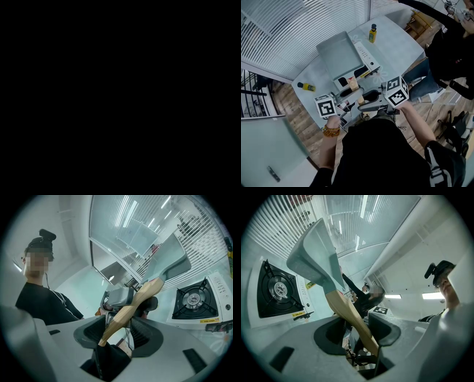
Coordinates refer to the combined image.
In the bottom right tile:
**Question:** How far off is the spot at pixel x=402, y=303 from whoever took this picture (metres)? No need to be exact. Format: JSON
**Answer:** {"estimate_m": 2.7}

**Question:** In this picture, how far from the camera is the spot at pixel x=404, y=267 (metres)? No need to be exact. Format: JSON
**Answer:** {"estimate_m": 1.7}

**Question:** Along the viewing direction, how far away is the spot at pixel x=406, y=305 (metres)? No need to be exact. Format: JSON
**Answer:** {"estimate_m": 2.4}

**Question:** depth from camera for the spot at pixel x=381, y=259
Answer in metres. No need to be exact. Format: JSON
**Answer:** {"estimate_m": 1.7}

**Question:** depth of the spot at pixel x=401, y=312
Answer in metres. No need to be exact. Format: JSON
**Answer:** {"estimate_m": 3.1}

